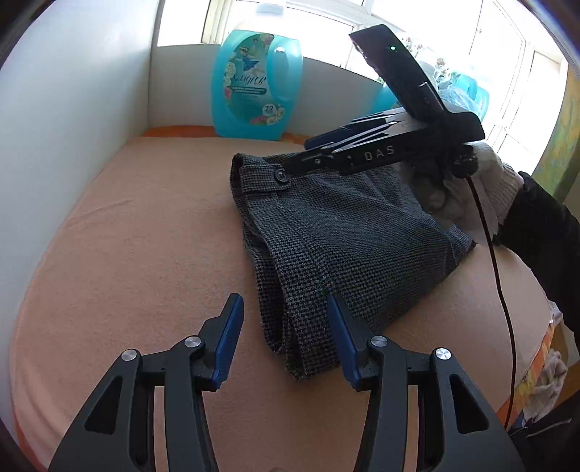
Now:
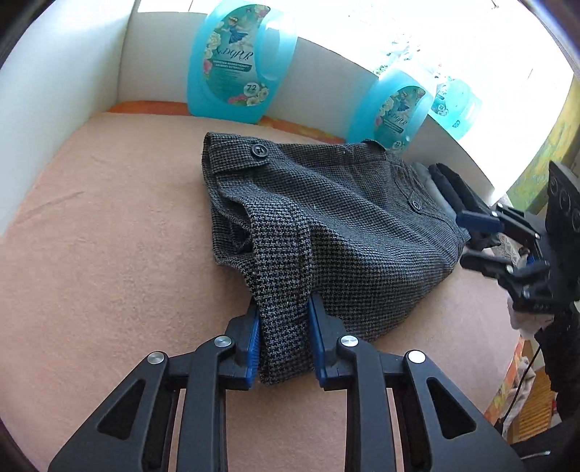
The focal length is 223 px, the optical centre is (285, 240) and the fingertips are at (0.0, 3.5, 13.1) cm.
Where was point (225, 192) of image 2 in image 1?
[253, 212]
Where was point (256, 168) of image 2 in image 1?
[280, 191]
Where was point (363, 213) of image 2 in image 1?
[380, 217]
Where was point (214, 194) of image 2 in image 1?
[243, 212]
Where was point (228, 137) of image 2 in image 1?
[254, 160]
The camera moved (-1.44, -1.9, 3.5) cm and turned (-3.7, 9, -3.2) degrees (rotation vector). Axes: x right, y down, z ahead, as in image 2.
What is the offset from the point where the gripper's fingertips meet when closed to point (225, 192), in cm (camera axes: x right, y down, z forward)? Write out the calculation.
Same point in image 1: (253, 212)
Lens distortion: small
Without the rotation = (253, 212) rotated by (3.7, -9, 3.2) degrees = (218, 193)
Parallax in x = 218 − 225 = -7 px, too small to triangulate
Depth ≈ 17.1 cm
Right of the camera ≈ -4.8 cm
Down from the camera ≈ -3.8 cm
From the fingertips = (right, down, depth) − fingertips = (-4.8, -3.8, 17.1) − (0.0, 3.5, 13.1) = (-4.8, -7.3, 4.0) cm
Between the fingers? no
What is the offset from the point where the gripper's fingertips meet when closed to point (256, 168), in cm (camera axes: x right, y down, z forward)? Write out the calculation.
Same point in image 1: (280, 191)
Lens distortion: too large to triangulate
Depth ≈ 19.6 cm
Right of the camera ≈ -2.7 cm
Down from the camera ≈ -6.6 cm
From the fingertips = (right, down, depth) − fingertips = (-2.7, -6.6, 19.6) − (0.0, 3.5, 13.1) = (-2.7, -10.1, 6.5) cm
Between the fingers? no
